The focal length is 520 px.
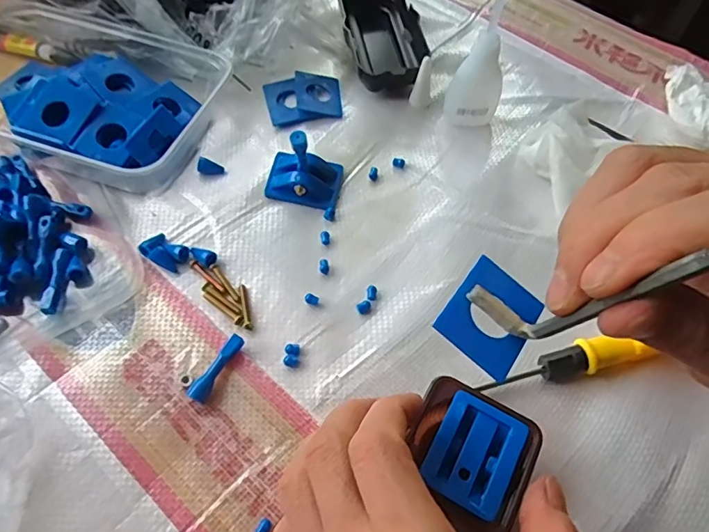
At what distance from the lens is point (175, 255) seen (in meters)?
0.29

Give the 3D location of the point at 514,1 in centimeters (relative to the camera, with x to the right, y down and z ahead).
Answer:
(13.3, -22.0, 43.5)

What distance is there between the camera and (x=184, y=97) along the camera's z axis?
0.35m

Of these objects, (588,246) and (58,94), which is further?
(58,94)

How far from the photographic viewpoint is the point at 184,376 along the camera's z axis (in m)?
0.26

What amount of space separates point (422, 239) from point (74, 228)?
0.21 metres

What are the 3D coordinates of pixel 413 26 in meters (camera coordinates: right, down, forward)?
(0.043, -0.176, 0.383)

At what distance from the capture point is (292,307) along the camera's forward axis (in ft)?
0.94

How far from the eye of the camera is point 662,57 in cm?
40.9

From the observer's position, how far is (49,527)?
0.740 feet

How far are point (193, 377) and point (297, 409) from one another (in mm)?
55

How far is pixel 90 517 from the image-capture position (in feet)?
0.75

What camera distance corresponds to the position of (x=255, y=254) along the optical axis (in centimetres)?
30.1

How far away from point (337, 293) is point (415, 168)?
105 mm

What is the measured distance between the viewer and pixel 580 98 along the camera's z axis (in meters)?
0.38

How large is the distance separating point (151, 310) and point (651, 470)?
263mm

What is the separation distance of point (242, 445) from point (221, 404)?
0.02 m

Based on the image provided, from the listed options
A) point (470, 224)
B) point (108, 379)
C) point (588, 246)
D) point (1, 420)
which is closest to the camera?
point (588, 246)

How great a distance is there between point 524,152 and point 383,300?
0.14m

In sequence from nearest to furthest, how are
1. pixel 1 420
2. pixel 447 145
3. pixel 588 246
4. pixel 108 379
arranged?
pixel 588 246 < pixel 1 420 < pixel 108 379 < pixel 447 145

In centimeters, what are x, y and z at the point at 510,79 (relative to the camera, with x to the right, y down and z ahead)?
(11.6, -13.9, 38.9)

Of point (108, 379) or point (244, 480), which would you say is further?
point (108, 379)

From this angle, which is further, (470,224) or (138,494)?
(470,224)
